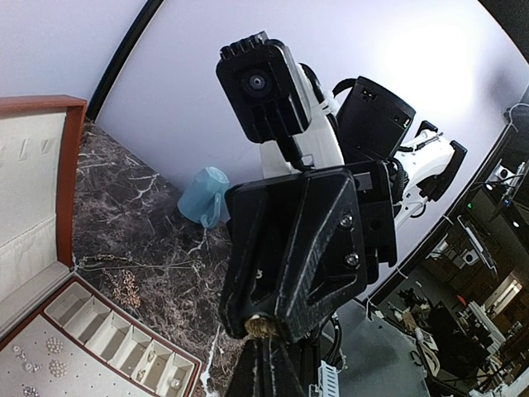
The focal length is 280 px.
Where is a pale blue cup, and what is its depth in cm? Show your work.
Pixel: (201, 202)
Edges: (192, 220), (222, 172)
Size in the image = sqrt((222 - 192)^2 + (220 - 172)^2) = 57 px
True size ≈ 12.1 cm
Depth = focal length * true size / size in the image = 280 * 12.1 / 57 = 59.4 cm
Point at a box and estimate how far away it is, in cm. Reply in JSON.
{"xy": [112, 356], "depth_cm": 20.2}
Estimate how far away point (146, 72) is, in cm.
69.9
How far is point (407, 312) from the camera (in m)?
3.168
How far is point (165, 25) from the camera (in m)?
0.656
